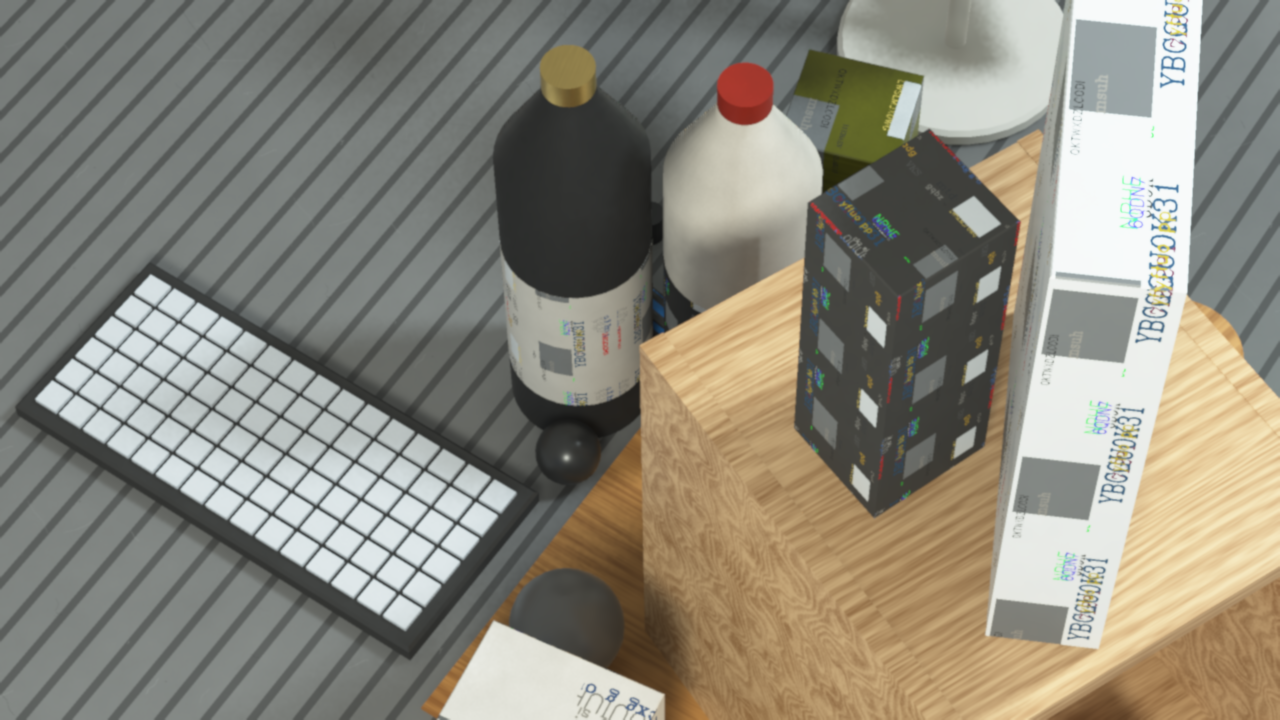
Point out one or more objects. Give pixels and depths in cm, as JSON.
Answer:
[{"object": "box", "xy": [902, 320], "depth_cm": 135.5}, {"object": "bottle", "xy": [575, 248], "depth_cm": 171.3}]

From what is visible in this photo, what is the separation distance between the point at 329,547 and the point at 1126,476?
64.1 cm

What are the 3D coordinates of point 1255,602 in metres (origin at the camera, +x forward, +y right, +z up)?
(1.633, 0.326, -0.128)

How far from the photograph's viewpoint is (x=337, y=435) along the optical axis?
187.1 centimetres

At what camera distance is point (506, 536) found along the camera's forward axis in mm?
1839

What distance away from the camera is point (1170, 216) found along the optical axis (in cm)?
122.4

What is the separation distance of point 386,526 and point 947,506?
0.449 meters

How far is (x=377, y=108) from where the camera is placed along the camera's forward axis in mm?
2024

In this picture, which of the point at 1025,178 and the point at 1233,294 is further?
the point at 1233,294

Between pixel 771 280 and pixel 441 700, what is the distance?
368 millimetres

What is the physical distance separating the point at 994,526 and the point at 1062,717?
0.302 m

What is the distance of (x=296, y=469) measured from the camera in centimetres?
185.5

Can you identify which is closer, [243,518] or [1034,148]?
[1034,148]

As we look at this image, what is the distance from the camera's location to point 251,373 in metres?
1.893

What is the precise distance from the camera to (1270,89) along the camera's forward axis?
6.645 feet

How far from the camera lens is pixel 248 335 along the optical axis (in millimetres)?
1908

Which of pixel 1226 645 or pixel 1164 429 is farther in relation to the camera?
pixel 1226 645

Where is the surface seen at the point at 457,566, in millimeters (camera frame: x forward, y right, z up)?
(1821, -108, -122)
